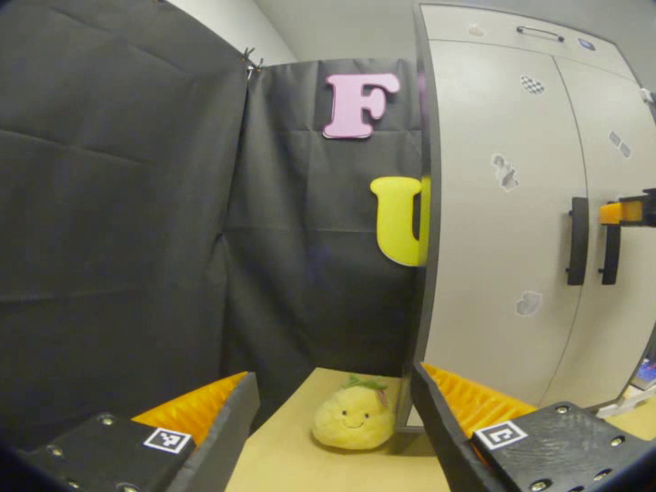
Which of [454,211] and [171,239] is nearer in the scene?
[454,211]

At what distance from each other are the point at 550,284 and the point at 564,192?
173 millimetres

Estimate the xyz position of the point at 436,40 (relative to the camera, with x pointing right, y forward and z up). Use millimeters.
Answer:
(208, 391, 438)

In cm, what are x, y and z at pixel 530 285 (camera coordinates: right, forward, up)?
(32.5, 38.3, -7.7)

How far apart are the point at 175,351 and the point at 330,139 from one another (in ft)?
3.25

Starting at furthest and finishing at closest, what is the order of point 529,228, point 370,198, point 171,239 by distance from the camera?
1. point 370,198
2. point 171,239
3. point 529,228

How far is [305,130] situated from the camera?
1.04 meters

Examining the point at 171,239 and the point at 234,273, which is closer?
the point at 171,239

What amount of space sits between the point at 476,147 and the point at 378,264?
645 millimetres

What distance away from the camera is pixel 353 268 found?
3.287 ft

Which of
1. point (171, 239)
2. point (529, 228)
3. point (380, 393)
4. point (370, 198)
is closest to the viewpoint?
point (529, 228)

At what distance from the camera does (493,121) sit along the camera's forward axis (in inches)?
14.72

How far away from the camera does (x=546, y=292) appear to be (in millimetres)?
375

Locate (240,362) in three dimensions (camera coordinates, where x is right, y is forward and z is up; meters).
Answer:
(-0.345, 1.042, -0.532)

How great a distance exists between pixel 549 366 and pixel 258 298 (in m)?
0.93

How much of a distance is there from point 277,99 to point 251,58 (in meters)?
0.41

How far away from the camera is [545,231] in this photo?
14.53 inches

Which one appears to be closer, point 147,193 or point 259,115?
point 147,193

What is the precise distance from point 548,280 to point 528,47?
509mm

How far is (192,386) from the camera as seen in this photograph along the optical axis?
78.8cm

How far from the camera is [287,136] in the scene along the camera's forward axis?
1.03m

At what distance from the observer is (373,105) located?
3.288 ft

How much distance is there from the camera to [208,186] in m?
0.93
